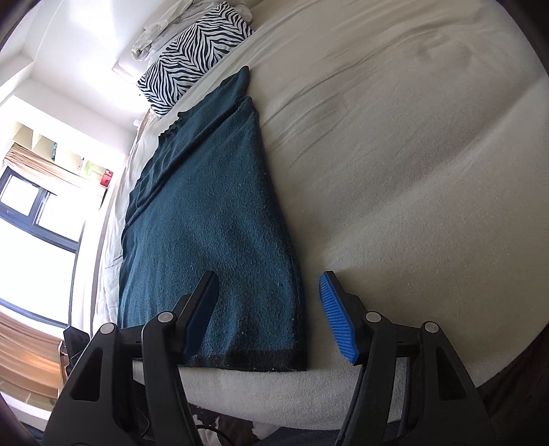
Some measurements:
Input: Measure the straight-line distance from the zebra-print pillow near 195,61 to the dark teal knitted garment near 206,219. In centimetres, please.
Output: 85.3
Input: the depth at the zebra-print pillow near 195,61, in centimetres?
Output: 68.9
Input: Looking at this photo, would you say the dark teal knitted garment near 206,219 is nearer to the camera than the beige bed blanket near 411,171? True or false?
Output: False
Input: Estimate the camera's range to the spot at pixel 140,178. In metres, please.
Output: 0.586
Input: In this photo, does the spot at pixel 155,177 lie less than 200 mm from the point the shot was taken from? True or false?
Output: False
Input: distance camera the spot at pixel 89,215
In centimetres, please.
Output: 205.0
